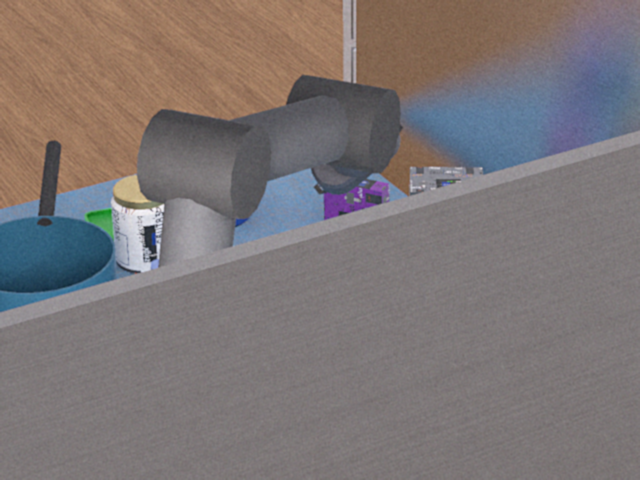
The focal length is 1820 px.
Question: Find the depth of the jar at (135, 226). Tell me briefly.
Answer: Looks like 246 cm.

Question: What's the depth to the surface at (522, 84)? Tell me briefly.
Answer: Maybe 248 cm.

Question: Is the surface at (117, 245) or is the surface at (16, 199) the farther one from the camera? Answer in a sentence.
Answer: The surface at (16, 199) is deeper.

